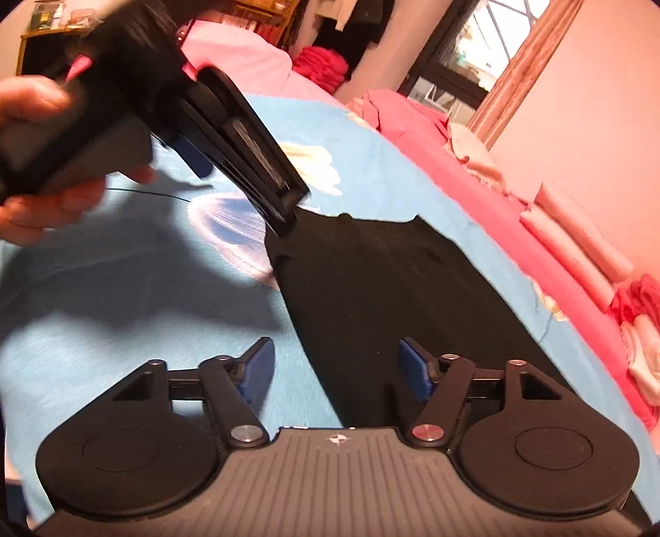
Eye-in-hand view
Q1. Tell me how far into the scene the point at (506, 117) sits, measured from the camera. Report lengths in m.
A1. 1.388 m

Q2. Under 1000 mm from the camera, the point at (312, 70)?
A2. no

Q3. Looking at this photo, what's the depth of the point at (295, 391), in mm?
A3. 154 mm

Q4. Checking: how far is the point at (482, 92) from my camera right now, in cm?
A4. 165.7 cm

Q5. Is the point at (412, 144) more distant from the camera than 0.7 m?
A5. yes

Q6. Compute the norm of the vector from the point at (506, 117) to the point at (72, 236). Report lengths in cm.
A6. 186.9 cm

